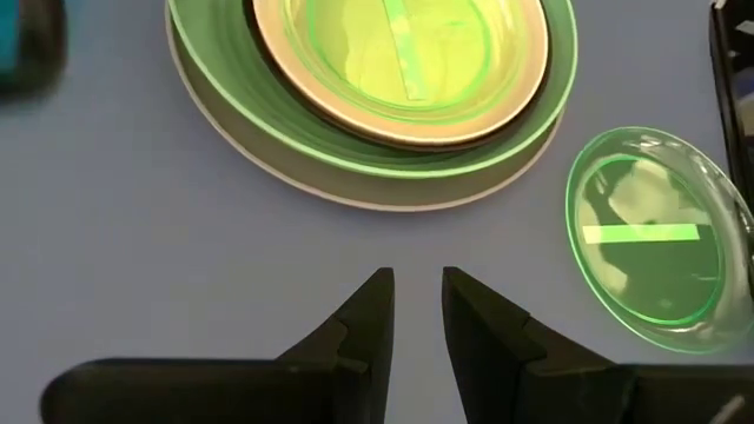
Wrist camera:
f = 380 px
(1) Looking at the image, is the translucent green plate @ (x=661, y=222) situated on the gripper's left or right?
Solution: Right
(2) How much further along its pointing direction must the tool tip go to reach the level of the translucent green plate @ (x=661, y=222)? [centimetres]
Solution: ~15.2 centimeters
